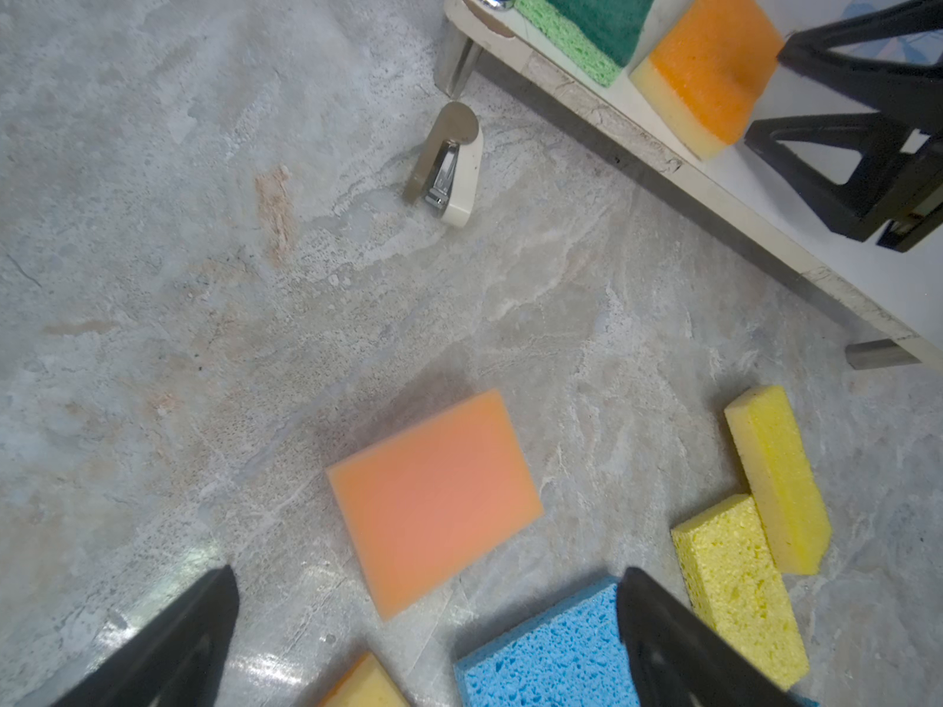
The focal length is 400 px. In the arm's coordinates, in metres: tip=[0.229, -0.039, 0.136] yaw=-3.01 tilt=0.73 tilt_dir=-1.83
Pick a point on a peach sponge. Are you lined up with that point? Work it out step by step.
Peach sponge: pixel (435, 495)
Where the gripper would land if it went straight down: (352, 522)
Offset right in the image ≈ 0.041 m
Offset up in the image ≈ 0.010 m
Image right, in the arm's axes = (cos(yaw), sin(yaw)) = (cos(-3.01), sin(-3.01)) = (-0.991, -0.131)
Image up, in the arm's axes = (-sin(yaw), cos(yaw)) = (0.131, -0.991)
Move = offset right × image right + offset up × image up = 0.041 × (-0.991, -0.131) + 0.010 × (0.131, -0.991) = (-0.039, -0.015) m
New position = tip + move = (0.229, -0.039) + (-0.039, -0.015) = (0.190, -0.054) m
Length of the move = √((-0.039)² + (-0.015)²) = 0.042 m
Lined up (within 0.02 m)? 0.042 ≥ 0.02, so no
